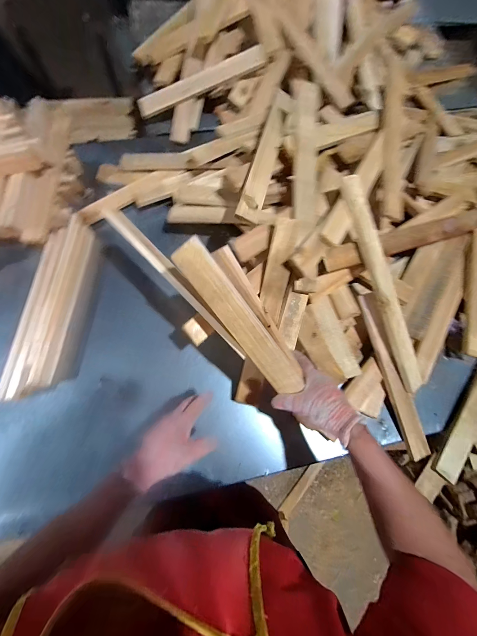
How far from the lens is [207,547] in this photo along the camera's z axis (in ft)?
0.863

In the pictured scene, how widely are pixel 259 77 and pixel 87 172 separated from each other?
1.950 ft

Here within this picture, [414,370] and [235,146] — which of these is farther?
[235,146]

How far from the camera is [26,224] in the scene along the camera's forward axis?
1.992ft

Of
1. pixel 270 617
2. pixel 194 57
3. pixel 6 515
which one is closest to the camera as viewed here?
pixel 270 617

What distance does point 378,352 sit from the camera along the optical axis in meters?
0.605

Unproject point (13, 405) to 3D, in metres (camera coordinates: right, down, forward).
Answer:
(-0.506, 0.196, 0.565)

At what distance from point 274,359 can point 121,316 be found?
42.9 centimetres

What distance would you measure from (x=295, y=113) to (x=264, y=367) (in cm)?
60.7

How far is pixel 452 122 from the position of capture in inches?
35.83

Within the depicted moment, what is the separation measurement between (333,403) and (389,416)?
0.321 m

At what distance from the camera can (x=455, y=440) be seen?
570mm

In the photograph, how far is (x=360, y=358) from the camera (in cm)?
64.2

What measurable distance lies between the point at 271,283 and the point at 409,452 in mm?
511

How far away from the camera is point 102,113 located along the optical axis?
1.016 meters

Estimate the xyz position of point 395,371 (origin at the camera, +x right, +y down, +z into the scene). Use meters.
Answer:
(0.371, 0.126, 0.593)

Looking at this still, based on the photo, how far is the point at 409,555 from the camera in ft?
0.983

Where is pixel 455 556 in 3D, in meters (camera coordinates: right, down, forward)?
(0.250, 0.275, 0.290)

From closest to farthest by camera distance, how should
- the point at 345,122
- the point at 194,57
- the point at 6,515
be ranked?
the point at 6,515 < the point at 345,122 < the point at 194,57

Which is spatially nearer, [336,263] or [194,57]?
[336,263]

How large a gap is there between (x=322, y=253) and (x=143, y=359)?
47.8 centimetres

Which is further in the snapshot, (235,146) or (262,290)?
(235,146)

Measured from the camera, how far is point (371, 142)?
62.6 cm
